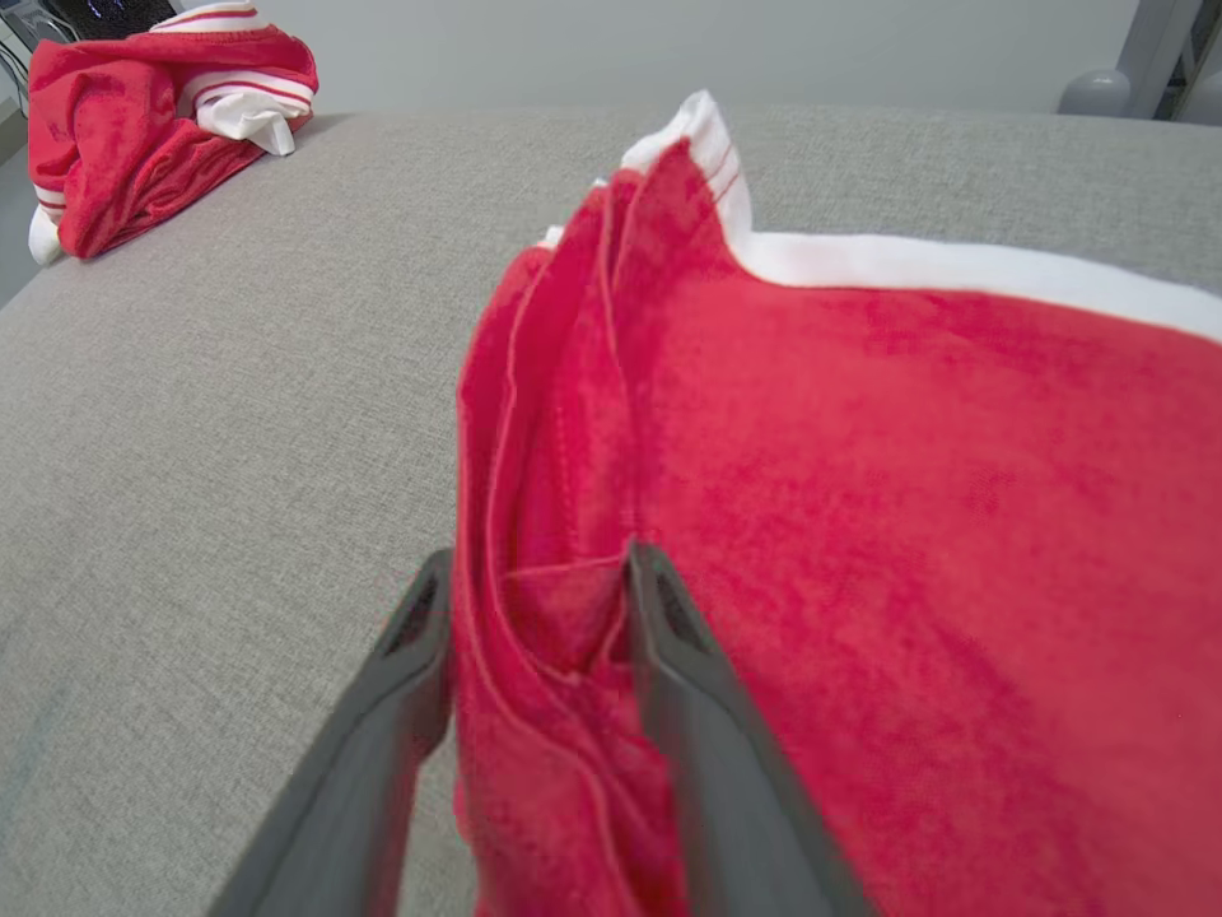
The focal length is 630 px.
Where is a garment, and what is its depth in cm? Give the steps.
Pixel: (161, 106)
Edge pixels: (29, 158), (313, 93)
Size in pixels = sqrt((313 - 29)^2 + (158 - 93)^2) = 291 px
Physical size ≈ 17.2 cm
Distance = focal length * physical size / size in pixels = 630 * 17.2 / 291 = 37.2 cm
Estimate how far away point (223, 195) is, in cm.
37.5
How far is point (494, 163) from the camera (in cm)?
31.2
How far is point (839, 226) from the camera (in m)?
0.218
